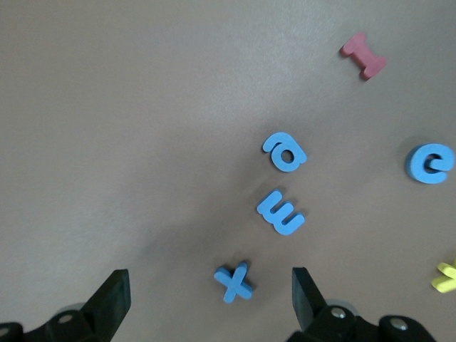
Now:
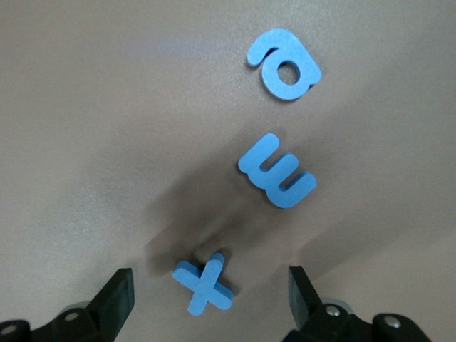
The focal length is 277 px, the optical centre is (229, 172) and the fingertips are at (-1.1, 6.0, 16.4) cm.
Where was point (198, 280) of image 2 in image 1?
[231, 280]
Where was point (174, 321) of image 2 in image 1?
[214, 307]
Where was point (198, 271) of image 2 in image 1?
[230, 274]
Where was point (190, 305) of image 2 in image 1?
[225, 296]
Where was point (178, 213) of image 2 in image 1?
[218, 237]
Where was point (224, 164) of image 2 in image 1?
[248, 208]
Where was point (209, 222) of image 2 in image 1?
[237, 243]
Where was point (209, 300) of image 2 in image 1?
[237, 293]
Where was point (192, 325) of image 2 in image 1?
[226, 309]
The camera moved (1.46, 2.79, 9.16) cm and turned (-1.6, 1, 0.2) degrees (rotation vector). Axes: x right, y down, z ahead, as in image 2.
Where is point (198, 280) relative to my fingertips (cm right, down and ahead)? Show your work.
In image 1: (231, 280)
Lens distortion: small
Without the rotation = (231, 280) rotated by (1.6, -1, -0.2) degrees = (227, 271)
Shift in x = 227 - 198 = 29 px
Pixels from centre = 227 - 229 = -2 px
Depth = (focal length * move right - pixels from centre * move ahead) / shift = (277 * 1.46 - (-2) * 9.16) / 29 = (404.42 - (-18.32)) / 29 = 422.74 / 29 = 14.6 cm
Right of the camera = (x - centre x) * depth / focal length = (198 - 229) * 14.6 / 277 = -1.6 cm
Down from the camera = (y - centre y) * depth / focal length = (280 - 172) * 14.6 / 277 = 5.7 cm
Offset = (right, down, depth) - fingertips = (-1.6, 5.7, 14.6) - (-1.1, 6.0, 16.4) = (-0.5, -0.3, -1.8) cm
Between the fingers? yes
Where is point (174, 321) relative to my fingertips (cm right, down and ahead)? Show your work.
In image 1: (214, 307)
Lens distortion: small
Without the rotation = (214, 307) rotated by (1.6, -1, -0.2) degrees = (210, 298)
Shift in x = 210 - 174 = 36 px
Pixels from centre = 210 - 229 = -19 px
Depth = (focal length * move right - pixels from centre * move ahead) / shift = (277 * 1.46 - (-19) * 9.16) / 36 = (404.42 - (-174.04)) / 36 = 578.46 / 36 = 16.1 cm
Right of the camera = (x - centre x) * depth / focal length = (174 - 229) * 16.1 / 277 = -3.2 cm
Down from the camera = (y - centre y) * depth / focal length = (321 - 172) * 16.1 / 277 = 8.7 cm
Offset = (right, down, depth) - fingertips = (-3.2, 8.7, 16.1) - (-1.1, 6.0, 16.4) = (-2.1, 2.7, -0.3) cm
Between the fingers? no
